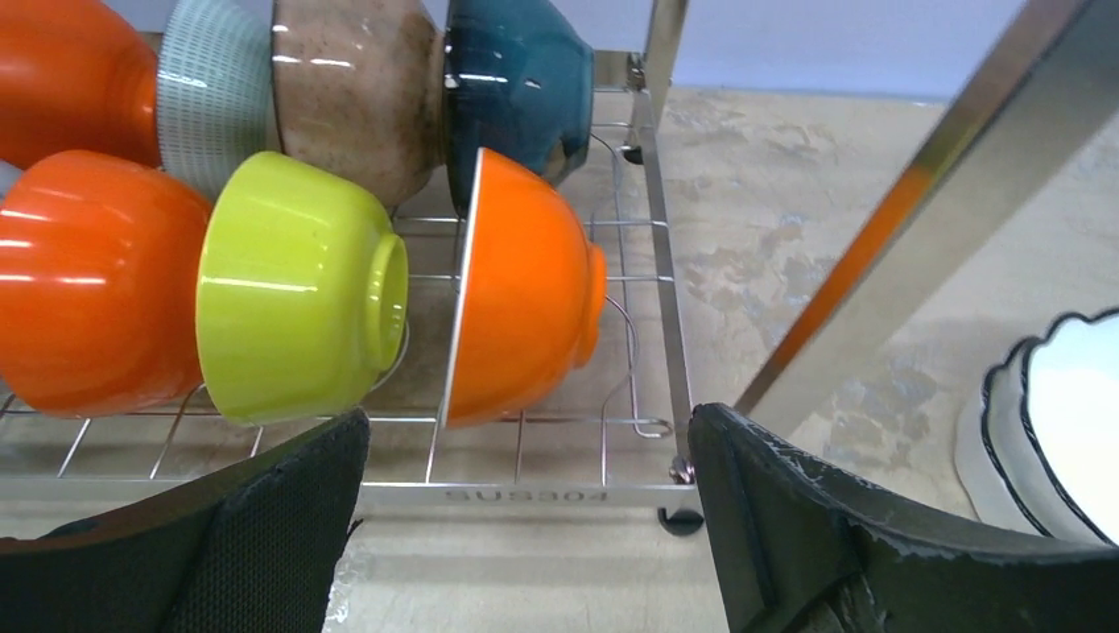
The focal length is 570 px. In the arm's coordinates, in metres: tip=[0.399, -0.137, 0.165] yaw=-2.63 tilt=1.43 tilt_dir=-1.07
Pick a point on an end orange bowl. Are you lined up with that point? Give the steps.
End orange bowl: at (521, 282)
Going straight down, the gripper lands at: (535, 550)
Offset right in the image ≈ -0.007 m
Offset up in the image ≈ 0.058 m
Image right, in the arm's axes = (cos(yaw), sin(yaw)) = (cos(-2.63), sin(-2.63)) = (-0.872, -0.490)
Image up, in the arm's axes = (-sin(yaw), cos(yaw)) = (0.490, -0.872)
Move = offset right * image right + offset up * image up = -0.007 * (-0.872, -0.490) + 0.058 * (0.490, -0.872) = (0.035, -0.047) m
Goal = tip + move = (0.399, -0.137) + (0.035, -0.047) = (0.434, -0.184) m
Distance to move = sqrt(0.035^2 + (-0.047)^2) = 0.059 m
Lined up (within 0.02 m)? 0.059 >= 0.02, so no
